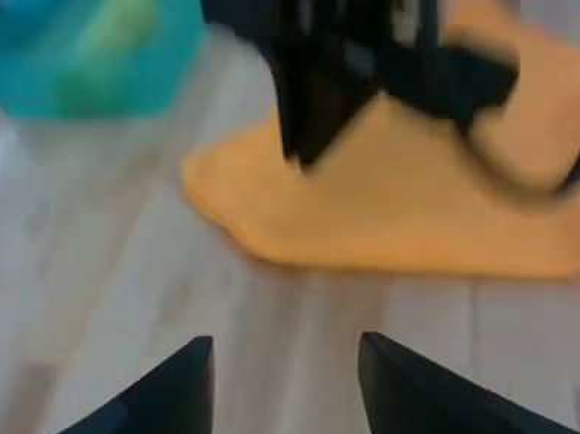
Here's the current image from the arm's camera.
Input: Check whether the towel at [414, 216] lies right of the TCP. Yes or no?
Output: Yes
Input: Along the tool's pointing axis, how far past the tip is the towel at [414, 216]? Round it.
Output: 17 centimetres
